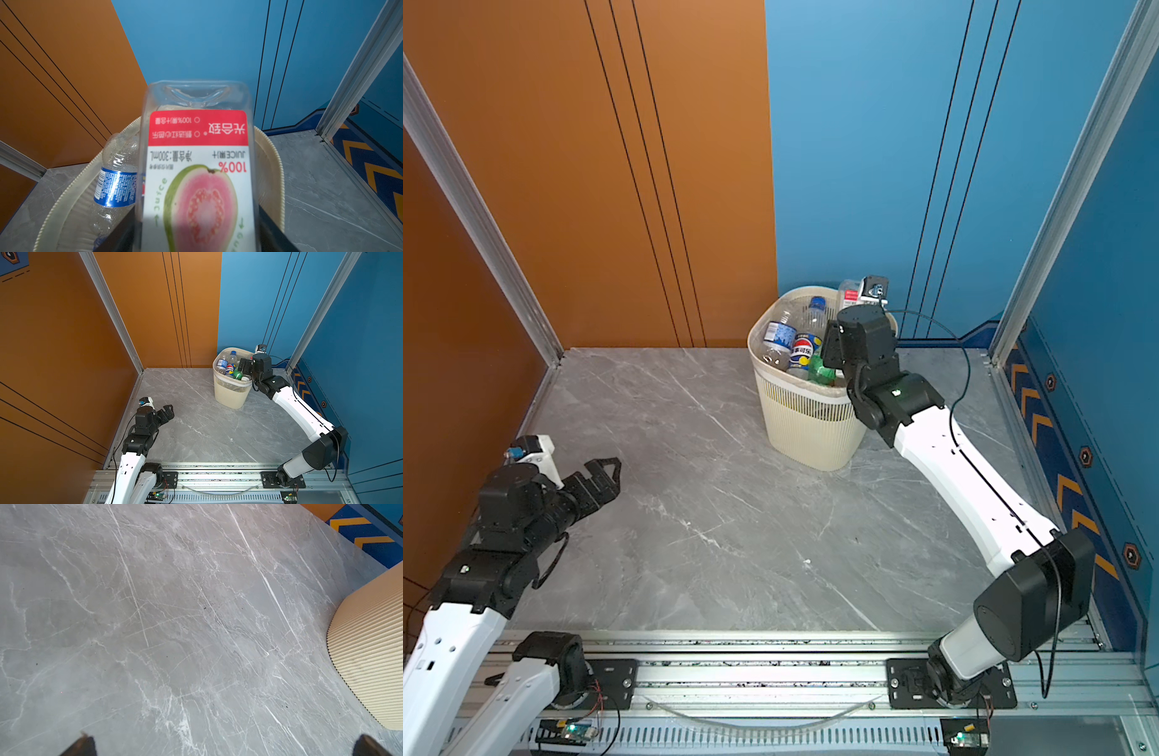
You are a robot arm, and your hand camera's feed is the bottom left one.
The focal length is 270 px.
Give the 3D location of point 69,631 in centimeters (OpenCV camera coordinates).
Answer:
(-13.0, -0.1, 28.2)

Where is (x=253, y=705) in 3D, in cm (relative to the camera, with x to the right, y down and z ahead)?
(6.7, 8.7, 34.2)

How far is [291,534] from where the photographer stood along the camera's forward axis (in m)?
0.497

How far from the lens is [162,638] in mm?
320

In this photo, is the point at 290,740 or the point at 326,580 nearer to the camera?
the point at 290,740

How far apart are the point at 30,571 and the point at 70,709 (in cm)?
13.5

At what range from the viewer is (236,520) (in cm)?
44.0

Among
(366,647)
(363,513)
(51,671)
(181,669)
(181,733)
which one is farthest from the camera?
(363,513)

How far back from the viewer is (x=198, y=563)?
377mm

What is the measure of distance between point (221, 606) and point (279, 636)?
0.102 metres

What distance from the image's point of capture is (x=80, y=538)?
316 mm

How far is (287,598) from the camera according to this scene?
432 millimetres

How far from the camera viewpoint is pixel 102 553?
1.057ft

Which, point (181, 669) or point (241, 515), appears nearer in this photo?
point (181, 669)

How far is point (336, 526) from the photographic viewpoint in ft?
1.934

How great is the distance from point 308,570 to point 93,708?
410 mm

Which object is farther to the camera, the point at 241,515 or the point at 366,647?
the point at 241,515

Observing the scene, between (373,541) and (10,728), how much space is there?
72.9 cm

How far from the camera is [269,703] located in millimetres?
352

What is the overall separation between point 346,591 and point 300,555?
0.415 feet

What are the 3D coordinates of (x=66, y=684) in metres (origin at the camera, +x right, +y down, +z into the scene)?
(-0.123, 0.045, 0.268)

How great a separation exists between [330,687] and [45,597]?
1.290 feet

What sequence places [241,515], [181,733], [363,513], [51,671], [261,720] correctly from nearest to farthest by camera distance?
[51,671] < [181,733] < [261,720] < [241,515] < [363,513]
